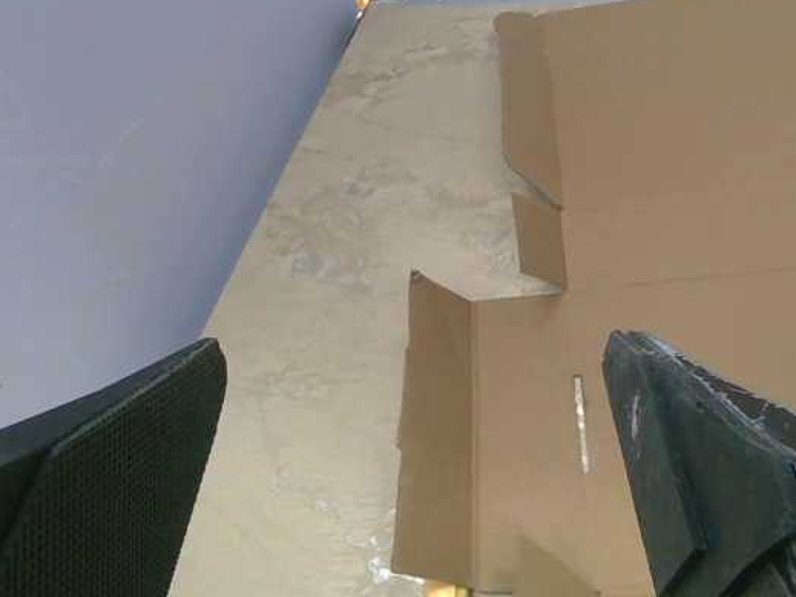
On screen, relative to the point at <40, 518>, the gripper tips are higher.
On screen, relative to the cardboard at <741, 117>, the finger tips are lower.
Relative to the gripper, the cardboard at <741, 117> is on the right.
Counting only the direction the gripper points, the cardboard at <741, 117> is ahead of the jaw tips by 12.4 inches.
